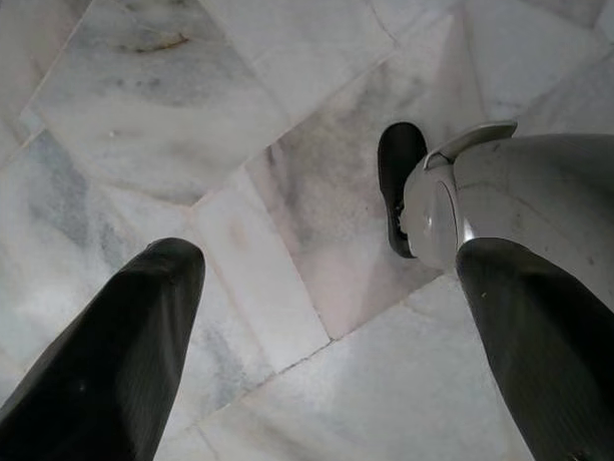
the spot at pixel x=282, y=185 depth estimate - 0.62 meters
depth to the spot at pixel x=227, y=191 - 0.63 meters
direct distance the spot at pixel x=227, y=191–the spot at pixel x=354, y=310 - 0.27 meters
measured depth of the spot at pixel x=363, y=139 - 0.59 meters
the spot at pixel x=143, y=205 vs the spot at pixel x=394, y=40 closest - the spot at pixel x=394, y=40
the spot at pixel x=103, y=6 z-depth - 0.59 meters
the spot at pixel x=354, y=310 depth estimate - 0.64 meters
